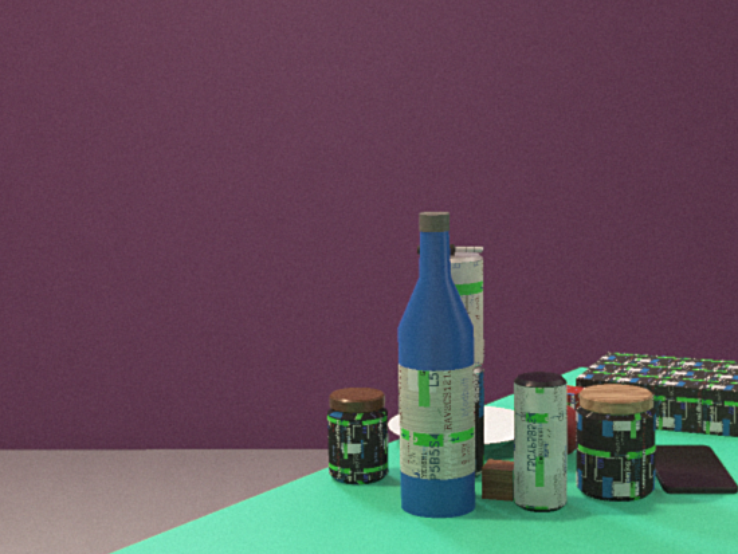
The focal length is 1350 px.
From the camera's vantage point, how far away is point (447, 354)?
1.327 metres

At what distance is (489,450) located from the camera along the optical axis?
5.182ft

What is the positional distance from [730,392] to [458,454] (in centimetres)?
43.3

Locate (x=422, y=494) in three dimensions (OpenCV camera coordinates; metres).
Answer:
(0.053, 0.217, 1.352)

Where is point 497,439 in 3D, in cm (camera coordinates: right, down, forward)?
(15.2, 19.3, 161.4)

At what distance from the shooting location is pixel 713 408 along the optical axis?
1.625 m

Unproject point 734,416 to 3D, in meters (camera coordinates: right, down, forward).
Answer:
(0.432, 0.165, 1.616)

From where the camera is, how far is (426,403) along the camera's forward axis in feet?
4.381

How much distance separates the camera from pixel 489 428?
65.39 inches

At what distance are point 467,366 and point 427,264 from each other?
0.356ft

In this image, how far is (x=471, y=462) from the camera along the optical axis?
53.65 inches

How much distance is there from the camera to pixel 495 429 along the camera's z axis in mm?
1653

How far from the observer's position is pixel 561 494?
4.478 ft

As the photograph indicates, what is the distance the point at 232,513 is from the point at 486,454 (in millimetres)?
336

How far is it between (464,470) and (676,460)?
11.24 inches

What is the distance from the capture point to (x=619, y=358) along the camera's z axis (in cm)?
179.2
